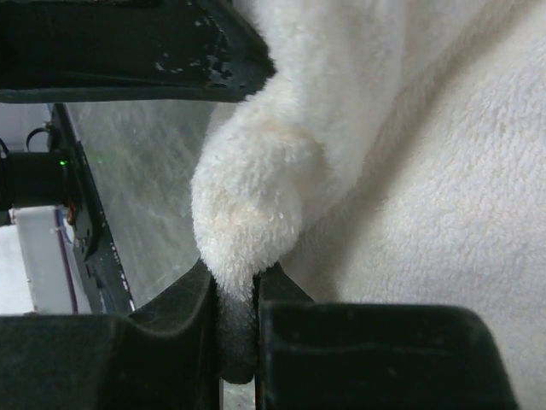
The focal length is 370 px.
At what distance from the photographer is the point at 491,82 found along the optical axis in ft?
0.351

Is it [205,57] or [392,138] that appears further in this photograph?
[392,138]

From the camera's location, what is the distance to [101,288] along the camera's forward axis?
0.389m

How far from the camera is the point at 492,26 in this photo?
10.6cm

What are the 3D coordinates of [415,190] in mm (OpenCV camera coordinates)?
(48, -5, 126)

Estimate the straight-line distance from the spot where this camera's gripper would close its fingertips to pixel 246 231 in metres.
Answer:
0.045

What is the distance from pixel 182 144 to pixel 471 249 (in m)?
0.184

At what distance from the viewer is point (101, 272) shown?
38.8 centimetres

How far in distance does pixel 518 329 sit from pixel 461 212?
0.037 m

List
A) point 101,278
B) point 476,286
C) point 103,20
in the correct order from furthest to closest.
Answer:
point 101,278, point 476,286, point 103,20

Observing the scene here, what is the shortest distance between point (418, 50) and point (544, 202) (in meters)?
0.056

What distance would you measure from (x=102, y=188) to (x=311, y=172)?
0.317 metres

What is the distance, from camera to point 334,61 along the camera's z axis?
3.89 inches

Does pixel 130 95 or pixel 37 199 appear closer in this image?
pixel 130 95

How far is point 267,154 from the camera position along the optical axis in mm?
104

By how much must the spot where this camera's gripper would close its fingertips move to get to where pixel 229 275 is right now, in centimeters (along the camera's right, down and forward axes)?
(-0.1, 0.1, -4.9)

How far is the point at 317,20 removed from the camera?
0.093m

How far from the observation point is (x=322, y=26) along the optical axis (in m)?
0.094

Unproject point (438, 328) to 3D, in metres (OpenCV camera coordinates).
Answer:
(0.015, 0.011, 0.034)

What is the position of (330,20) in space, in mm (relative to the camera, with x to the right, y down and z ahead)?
(15, -47, 94)

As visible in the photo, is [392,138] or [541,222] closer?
[541,222]

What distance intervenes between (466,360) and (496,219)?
0.090 metres

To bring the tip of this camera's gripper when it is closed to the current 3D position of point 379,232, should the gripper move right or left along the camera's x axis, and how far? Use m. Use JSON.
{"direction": "right", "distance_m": 0.050}

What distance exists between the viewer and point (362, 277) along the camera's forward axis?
14.4cm

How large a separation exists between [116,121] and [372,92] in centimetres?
27.9

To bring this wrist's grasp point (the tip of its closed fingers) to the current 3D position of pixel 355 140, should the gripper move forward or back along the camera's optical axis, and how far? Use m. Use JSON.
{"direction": "back", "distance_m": 0.033}

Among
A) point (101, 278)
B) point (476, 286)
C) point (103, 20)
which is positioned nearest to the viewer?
point (103, 20)
